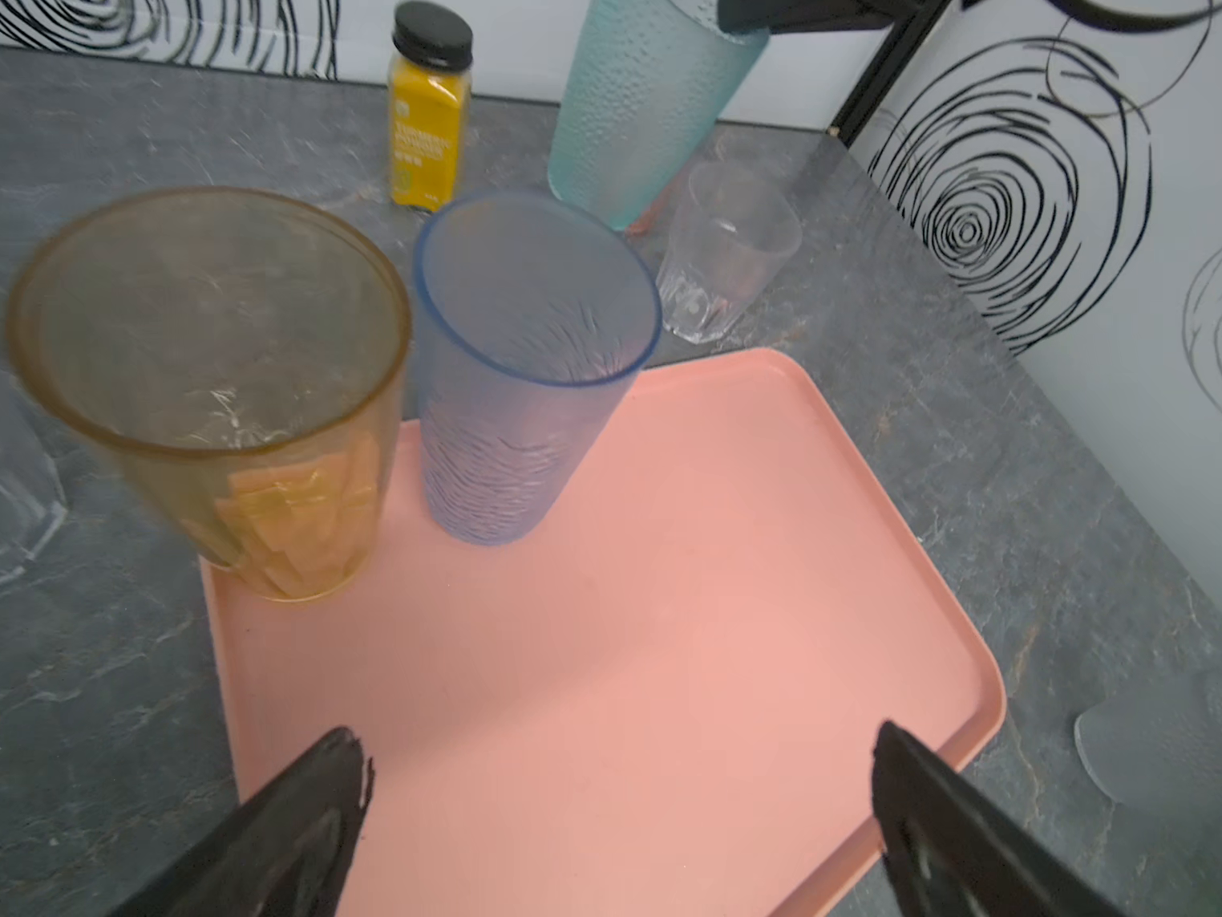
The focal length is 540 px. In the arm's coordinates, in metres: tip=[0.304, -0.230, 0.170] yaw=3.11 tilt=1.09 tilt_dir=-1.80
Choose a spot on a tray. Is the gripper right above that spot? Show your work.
Tray: pixel (617, 694)
Where the gripper would land: (476, 798)
Offset right in the picture ~ 0.061 m
Offset up in the picture ~ 0.041 m
Picture right, in the arm's axes = (cos(yaw), sin(yaw)) = (cos(3.11), sin(3.11)) = (-1.000, 0.032)
Picture up, in the arm's axes = (-sin(yaw), cos(yaw)) = (-0.032, -1.000)
Move = offset right * picture right + offset up * picture up = 0.061 * (-1.000, 0.032) + 0.041 * (-0.032, -1.000) = (-0.062, -0.039) m
Goal = tip + move = (0.304, -0.230) + (-0.062, -0.039) = (0.242, -0.269) m
Distance to move = sqrt((-0.062)**2 + (-0.039)**2) = 0.073 m
Lined up (within 0.02 m)? 0.073 >= 0.02, so no
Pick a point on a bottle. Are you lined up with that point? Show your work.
Bottle: pixel (429, 66)
Where the gripper would land: (476, 798)
Offset right in the picture ~ -0.084 m
Offset up in the picture ~ 0.321 m
Picture right, in the arm's axes = (cos(yaw), sin(yaw)) = (cos(3.11), sin(3.11)) = (-1.000, 0.032)
Picture up, in the arm's axes = (-sin(yaw), cos(yaw)) = (-0.032, -1.000)
Move = offset right * picture right + offset up * picture up = -0.084 * (-1.000, 0.032) + 0.321 * (-0.032, -1.000) = (0.074, -0.324) m
Goal = tip + move = (0.304, -0.230) + (0.074, -0.324) = (0.378, -0.554) m
Distance to move = sqrt(0.074**2 + (-0.324)**2) = 0.332 m
Lined up (within 0.02 m)? 0.332 >= 0.02, so no
